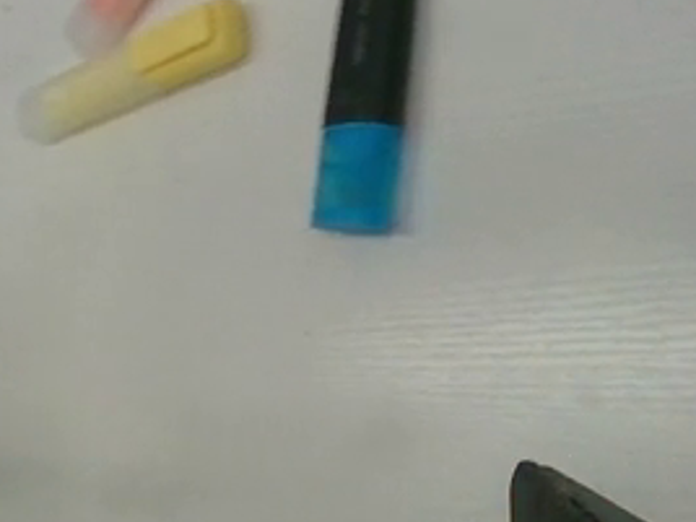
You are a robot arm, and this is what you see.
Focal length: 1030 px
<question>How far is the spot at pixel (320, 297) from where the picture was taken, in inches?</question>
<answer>Approximately 13.3 inches</answer>
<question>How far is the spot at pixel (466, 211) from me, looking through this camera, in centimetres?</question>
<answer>Approximately 31.1 centimetres</answer>
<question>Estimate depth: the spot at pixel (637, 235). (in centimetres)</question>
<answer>Approximately 28.0 centimetres</answer>
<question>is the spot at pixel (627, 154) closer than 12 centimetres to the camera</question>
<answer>No</answer>
